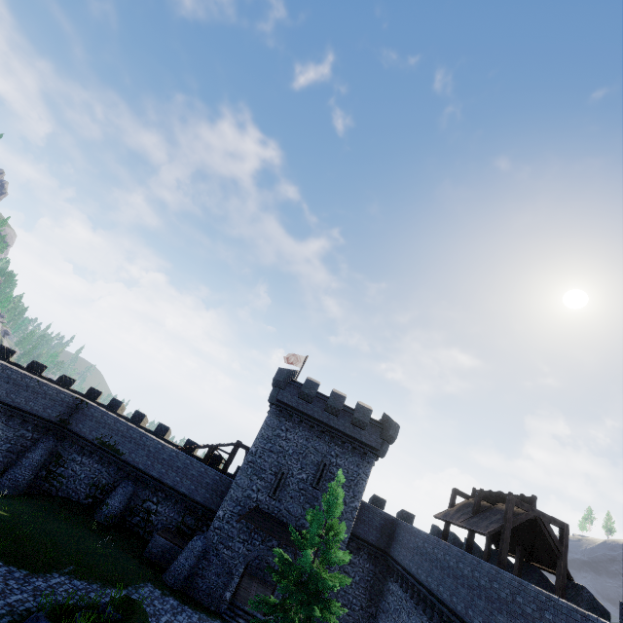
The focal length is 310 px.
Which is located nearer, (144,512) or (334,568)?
(334,568)

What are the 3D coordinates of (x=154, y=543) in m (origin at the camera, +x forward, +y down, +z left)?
(23.69, 17.65, 11.95)

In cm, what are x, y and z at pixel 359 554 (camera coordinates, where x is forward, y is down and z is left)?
(2577, 2009, -399)

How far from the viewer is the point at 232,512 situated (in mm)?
23922

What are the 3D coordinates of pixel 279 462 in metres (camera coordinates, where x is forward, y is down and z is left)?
(25.64, 12.46, 2.60)

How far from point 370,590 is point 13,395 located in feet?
110

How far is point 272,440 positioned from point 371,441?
331 inches

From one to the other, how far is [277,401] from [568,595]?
20.5 meters

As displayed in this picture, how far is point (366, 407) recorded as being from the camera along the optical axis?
89.0 ft

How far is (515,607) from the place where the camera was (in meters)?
12.2

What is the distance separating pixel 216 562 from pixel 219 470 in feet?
30.9

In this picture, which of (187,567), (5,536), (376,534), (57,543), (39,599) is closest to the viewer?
(39,599)

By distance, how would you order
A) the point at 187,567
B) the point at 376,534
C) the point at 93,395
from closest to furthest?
1. the point at 187,567
2. the point at 376,534
3. the point at 93,395

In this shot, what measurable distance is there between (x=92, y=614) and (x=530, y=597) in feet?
57.9

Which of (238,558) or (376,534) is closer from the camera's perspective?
(238,558)

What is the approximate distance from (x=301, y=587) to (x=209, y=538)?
1068cm

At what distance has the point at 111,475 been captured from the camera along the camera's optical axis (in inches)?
1080

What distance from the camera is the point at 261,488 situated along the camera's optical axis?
24.8 metres

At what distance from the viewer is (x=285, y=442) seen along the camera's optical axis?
26.4 m

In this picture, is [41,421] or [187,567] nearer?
[187,567]

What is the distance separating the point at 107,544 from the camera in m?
22.2

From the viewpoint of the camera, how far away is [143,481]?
27422mm

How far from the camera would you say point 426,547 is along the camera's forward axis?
20.0 metres
